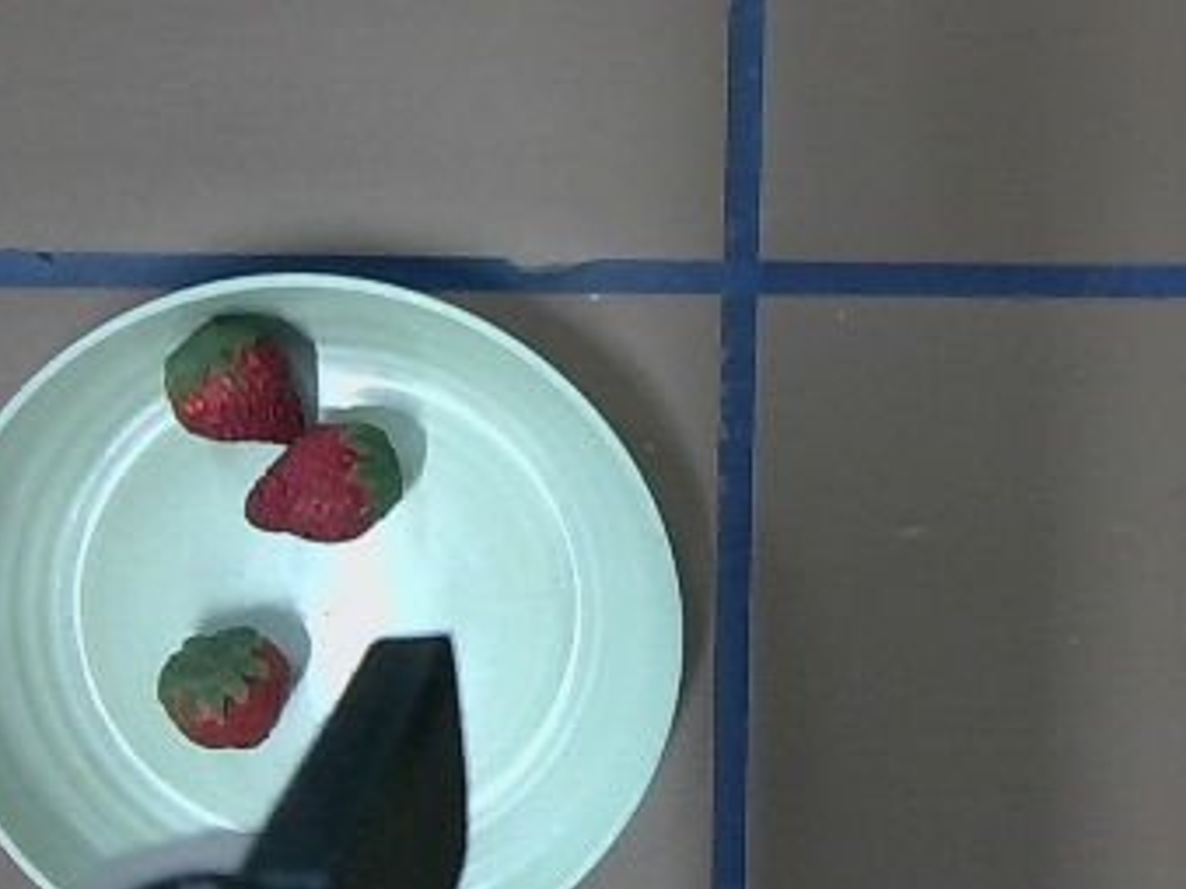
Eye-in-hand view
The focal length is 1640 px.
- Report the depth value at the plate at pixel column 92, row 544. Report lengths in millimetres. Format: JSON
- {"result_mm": 448}
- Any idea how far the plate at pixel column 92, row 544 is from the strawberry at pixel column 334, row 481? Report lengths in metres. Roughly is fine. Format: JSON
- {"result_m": 0.08}
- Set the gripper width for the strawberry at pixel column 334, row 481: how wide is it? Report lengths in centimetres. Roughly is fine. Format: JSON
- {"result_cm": 3}
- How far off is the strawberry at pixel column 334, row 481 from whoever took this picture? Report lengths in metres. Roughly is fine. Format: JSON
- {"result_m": 0.43}
